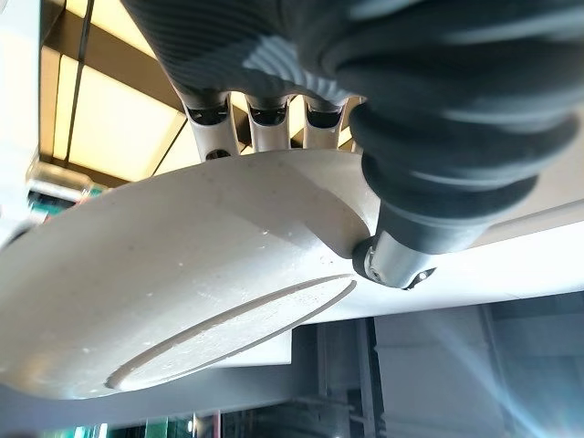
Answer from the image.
Prompt: Which lies at the greater depth: the point at (x=186, y=338) or the point at (x=285, y=63)?
Response: point at (x=186, y=338)

Prompt: The point at (x=241, y=67) is less than 7in from camera, true? Answer yes or no.
Response: yes

Prompt: distance from camera to the point at (x=429, y=272) (inches)?
Response: 4.2

Prompt: How far off is the point at (x=59, y=273) from whoever took this picture (inches)?
Response: 3.3

Prompt: depth of the point at (x=174, y=308)
(Unit: inches)
Response: 3.7

Prompt: How much distance separates the camera from the point at (x=409, y=258) (inches)?
Response: 3.5

